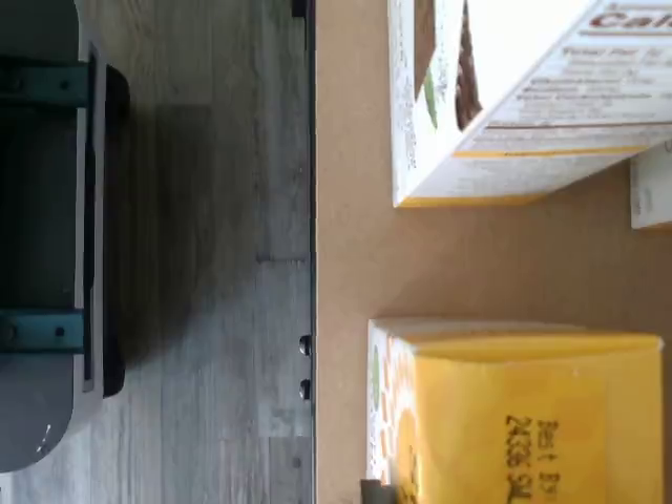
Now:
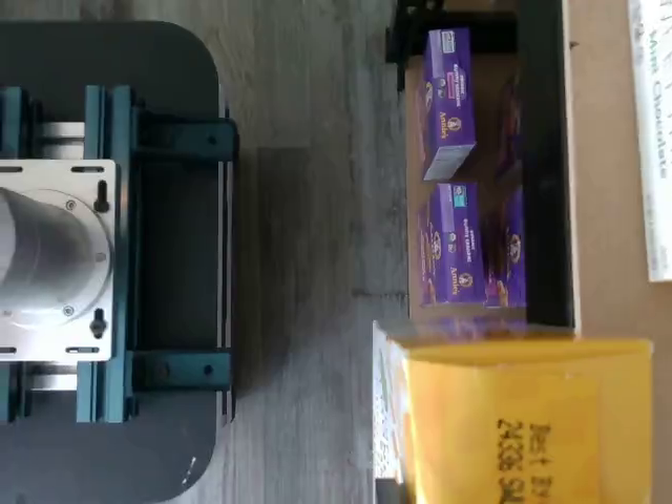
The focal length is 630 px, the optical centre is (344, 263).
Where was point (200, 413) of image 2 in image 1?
[56, 378]
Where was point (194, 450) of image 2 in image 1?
[49, 418]
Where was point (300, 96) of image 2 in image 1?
[202, 50]
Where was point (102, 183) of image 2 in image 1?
out of view
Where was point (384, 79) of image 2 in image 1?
[291, 34]
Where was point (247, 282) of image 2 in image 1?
[144, 246]
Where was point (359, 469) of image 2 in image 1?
[260, 438]
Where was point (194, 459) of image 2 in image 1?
[49, 427]
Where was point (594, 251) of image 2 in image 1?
[341, 176]
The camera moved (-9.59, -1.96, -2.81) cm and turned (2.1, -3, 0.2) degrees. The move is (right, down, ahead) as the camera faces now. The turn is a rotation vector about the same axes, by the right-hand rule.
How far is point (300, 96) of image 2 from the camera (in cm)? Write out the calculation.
Same point in image 1: (202, 50)
Lens distortion: small
Without the rotation = (202, 50) rotated by (-2.1, 3, -0.2) degrees = (237, 78)
Shift in x = 237 - 300 = -63 px
Pixels from centre = 237 - 344 = -107 px
Depth = (focal length * move right - pixels from centre * move ahead) / shift = (630 * (-9.59) - (-107) * (-2.81)) / (-63) = (-6041.7 - 300.67) / (-63) = -6342.37 / (-63) = 100.7 cm
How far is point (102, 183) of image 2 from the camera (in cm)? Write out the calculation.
Same point in image 1: out of view, so can't triangulate
Depth by eye ≈ 59.8 cm
